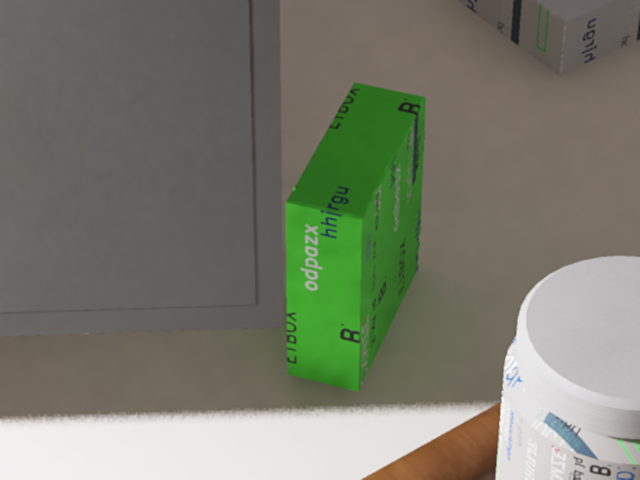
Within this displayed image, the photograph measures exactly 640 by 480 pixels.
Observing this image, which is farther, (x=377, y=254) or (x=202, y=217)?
(x=377, y=254)

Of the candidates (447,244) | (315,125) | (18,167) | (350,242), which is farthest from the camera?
(315,125)

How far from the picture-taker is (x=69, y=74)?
0.654 meters

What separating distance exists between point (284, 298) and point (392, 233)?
6.4cm

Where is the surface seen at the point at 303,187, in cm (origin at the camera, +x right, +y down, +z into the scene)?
(-0.6, -1.8, 77.0)

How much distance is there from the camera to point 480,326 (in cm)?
83.9

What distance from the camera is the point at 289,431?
2.615ft

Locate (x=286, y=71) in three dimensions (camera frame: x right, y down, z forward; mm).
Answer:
(-15, -73, 962)

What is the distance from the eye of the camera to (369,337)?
2.653 ft

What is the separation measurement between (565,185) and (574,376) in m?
0.306

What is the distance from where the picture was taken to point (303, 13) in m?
0.996

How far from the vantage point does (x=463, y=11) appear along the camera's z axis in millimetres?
997

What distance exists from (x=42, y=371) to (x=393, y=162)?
15.4cm

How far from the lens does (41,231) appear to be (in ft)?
2.273

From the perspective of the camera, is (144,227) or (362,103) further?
(362,103)

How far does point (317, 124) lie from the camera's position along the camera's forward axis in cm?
93.4

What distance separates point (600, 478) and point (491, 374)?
0.207 meters
